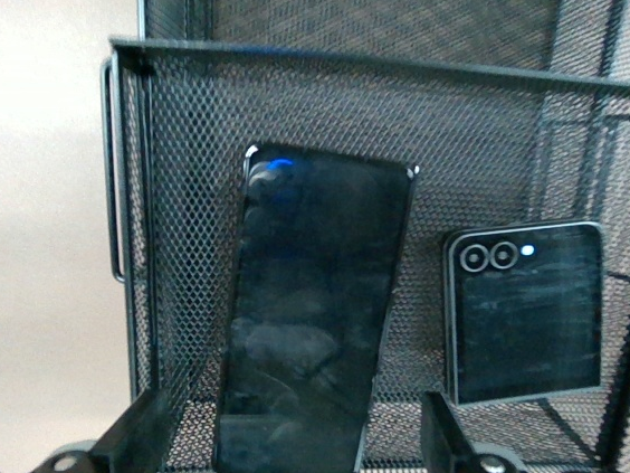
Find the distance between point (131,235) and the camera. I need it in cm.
Point (131,235) sits about 18.3 cm away.
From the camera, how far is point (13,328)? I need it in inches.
I'd say 12.7 in.
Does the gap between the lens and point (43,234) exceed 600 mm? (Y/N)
N
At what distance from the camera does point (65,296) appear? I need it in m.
Depth: 0.321 m.
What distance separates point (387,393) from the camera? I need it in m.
Its depth is about 0.220 m.
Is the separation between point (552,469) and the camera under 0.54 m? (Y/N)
Y
